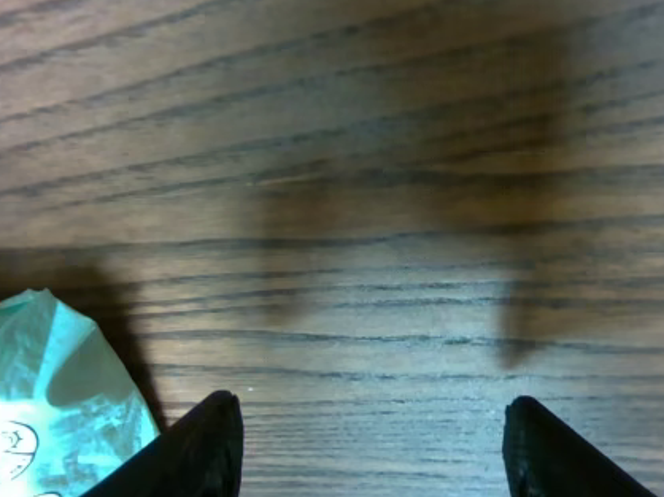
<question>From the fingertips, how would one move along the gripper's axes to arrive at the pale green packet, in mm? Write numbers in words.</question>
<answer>left by sixty-two millimetres, up by six millimetres, back by six millimetres</answer>
